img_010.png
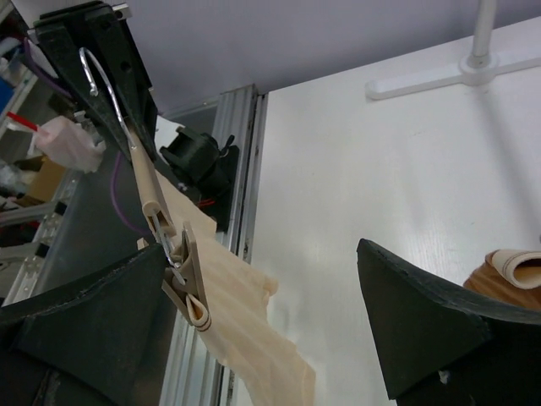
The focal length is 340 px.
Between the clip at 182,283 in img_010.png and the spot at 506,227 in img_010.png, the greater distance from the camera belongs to the spot at 506,227 in img_010.png.
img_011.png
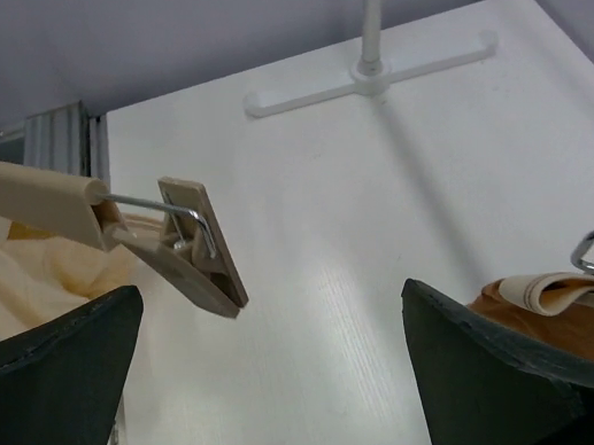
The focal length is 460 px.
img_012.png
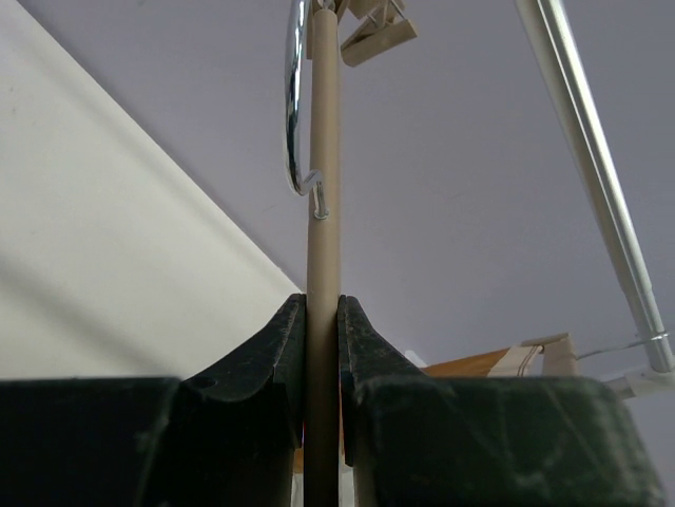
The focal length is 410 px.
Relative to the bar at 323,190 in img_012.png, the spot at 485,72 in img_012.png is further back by 35.0 cm.
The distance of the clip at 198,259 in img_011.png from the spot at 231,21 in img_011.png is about 64.0 cm.
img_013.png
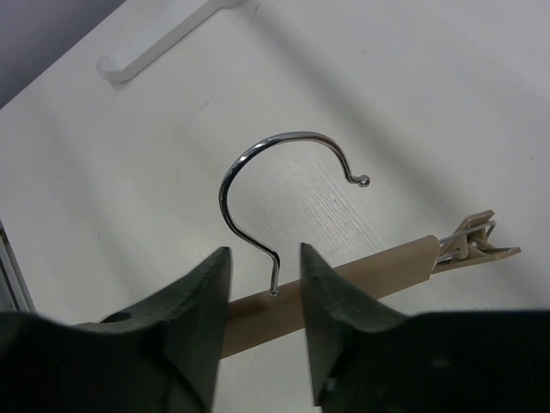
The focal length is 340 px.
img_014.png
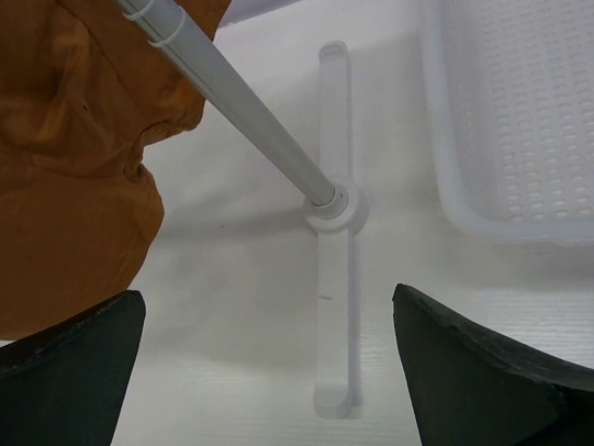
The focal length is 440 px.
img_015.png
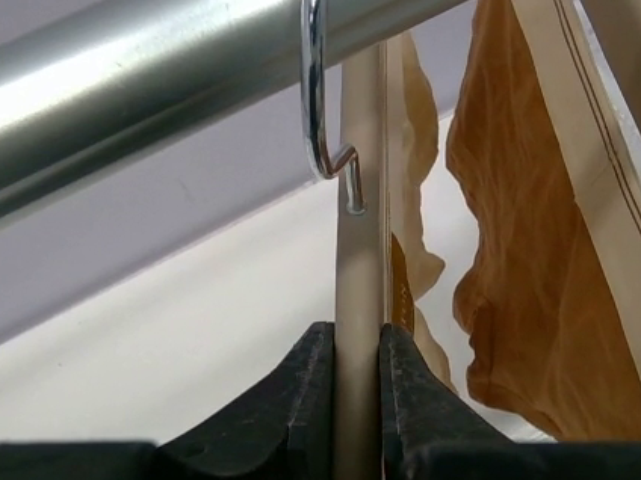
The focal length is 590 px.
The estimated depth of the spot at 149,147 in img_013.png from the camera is 38.2 cm.
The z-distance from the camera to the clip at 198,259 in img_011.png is 14.6 cm.
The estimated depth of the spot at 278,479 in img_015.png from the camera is 6.9 cm.
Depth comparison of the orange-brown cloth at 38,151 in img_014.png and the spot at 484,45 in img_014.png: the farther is the spot at 484,45 in img_014.png.
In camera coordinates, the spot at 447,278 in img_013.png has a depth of 27.8 cm.
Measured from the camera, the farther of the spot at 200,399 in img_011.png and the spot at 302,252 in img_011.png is the spot at 302,252 in img_011.png.
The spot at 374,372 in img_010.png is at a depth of 41.1 cm.
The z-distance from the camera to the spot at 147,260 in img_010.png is 12.7 cm.
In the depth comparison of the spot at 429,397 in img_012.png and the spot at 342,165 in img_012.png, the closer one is the spot at 429,397 in img_012.png.
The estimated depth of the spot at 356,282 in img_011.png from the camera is 51.4 cm.
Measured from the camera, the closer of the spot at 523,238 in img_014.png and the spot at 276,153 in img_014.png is the spot at 523,238 in img_014.png.
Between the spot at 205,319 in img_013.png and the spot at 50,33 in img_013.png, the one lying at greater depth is the spot at 50,33 in img_013.png.
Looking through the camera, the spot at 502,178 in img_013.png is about 28.3 cm away.
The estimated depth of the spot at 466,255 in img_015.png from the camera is 54.6 cm.
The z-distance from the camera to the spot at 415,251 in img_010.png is 46.6 cm.
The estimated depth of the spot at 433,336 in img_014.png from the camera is 11.1 cm.
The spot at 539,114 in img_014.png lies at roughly 38.2 cm from the camera.
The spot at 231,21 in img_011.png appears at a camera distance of 69.6 cm.
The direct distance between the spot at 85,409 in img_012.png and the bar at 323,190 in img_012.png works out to 11.2 cm.
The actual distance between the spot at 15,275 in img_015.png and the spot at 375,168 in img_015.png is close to 49.5 cm.
